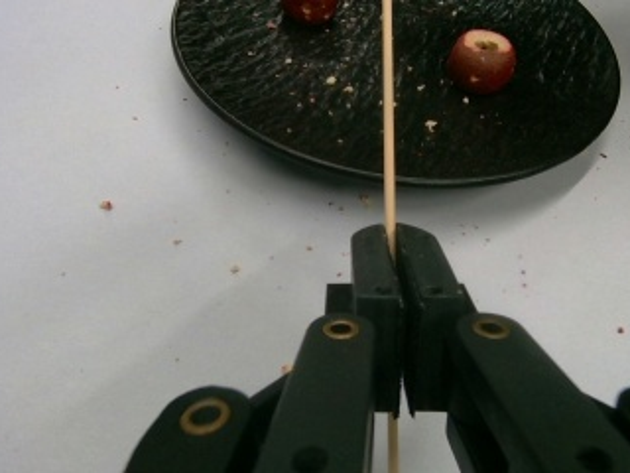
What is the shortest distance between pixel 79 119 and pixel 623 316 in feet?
0.748

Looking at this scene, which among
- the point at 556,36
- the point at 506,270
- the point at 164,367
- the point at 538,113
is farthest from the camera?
the point at 556,36

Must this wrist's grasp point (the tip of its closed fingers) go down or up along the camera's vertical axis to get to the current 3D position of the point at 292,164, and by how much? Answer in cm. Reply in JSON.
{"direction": "up", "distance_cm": 3.7}

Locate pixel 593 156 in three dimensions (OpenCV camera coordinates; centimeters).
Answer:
(12.7, -3.6, 18.5)

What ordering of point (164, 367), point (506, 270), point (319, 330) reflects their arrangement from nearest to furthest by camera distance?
1. point (319, 330)
2. point (164, 367)
3. point (506, 270)

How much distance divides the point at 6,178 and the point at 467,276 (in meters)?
0.177

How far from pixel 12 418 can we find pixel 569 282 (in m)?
0.182

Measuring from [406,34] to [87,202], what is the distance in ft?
0.556

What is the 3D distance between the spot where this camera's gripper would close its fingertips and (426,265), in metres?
0.032

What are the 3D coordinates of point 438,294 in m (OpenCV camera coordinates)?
(0.021, 0.010, 0.072)

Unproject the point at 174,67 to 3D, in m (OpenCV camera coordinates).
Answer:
(-0.067, -0.081, 0.210)

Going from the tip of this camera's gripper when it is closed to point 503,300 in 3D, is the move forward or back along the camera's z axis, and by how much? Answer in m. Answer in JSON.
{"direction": "forward", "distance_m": 0.033}

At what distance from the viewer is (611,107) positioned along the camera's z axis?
0.170 m

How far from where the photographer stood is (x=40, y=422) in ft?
0.403

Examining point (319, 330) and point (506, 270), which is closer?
point (319, 330)

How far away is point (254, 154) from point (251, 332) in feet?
0.253

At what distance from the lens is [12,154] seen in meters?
0.177

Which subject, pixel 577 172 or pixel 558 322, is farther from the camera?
pixel 577 172

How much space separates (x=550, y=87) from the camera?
0.623ft

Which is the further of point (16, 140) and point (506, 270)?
point (16, 140)

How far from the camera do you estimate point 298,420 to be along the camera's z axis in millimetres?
51

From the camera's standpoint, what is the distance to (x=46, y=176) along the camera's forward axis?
17.1 cm

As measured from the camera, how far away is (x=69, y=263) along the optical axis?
0.151m

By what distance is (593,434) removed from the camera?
0.147 feet

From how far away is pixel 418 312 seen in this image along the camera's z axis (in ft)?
0.237

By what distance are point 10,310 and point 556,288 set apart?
0.601 feet

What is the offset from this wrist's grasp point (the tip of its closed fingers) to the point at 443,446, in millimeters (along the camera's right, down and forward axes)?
(19, 53, 7)
